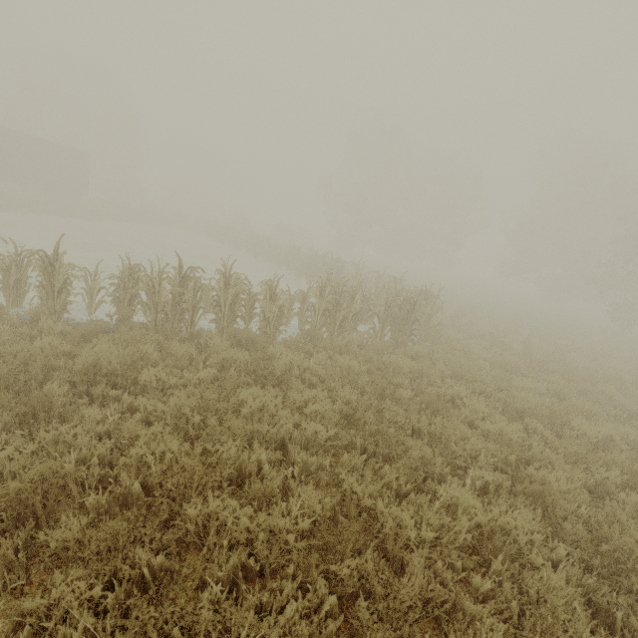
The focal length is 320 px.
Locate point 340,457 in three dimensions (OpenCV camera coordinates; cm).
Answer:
(32, 208, 480)

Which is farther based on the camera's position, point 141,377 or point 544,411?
point 544,411

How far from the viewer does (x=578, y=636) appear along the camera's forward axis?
9.44ft

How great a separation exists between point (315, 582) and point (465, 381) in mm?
6332

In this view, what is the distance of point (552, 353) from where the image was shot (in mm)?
12086

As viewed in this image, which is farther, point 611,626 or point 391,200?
point 391,200

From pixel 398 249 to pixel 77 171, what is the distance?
33.9 metres

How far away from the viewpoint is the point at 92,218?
1107 inches

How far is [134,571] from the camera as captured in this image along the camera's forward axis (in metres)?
2.30

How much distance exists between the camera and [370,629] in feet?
7.97

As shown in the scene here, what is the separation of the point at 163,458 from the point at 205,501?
835mm

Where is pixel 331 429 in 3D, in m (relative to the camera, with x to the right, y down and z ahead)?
(0.19, 1.64, 4.76)

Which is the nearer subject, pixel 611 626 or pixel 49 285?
pixel 611 626

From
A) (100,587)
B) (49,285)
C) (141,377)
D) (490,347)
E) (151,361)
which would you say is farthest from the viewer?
(490,347)

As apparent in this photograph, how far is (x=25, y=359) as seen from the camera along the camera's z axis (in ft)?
14.7

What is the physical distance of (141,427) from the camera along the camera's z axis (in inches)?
161

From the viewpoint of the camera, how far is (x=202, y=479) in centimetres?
357

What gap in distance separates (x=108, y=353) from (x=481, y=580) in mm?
5731

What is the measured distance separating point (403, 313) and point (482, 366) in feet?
9.81

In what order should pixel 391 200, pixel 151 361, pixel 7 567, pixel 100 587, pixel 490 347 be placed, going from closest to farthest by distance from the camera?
1. pixel 100 587
2. pixel 7 567
3. pixel 151 361
4. pixel 490 347
5. pixel 391 200

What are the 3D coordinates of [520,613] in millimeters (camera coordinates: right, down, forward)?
(1833, 2675, 2896)
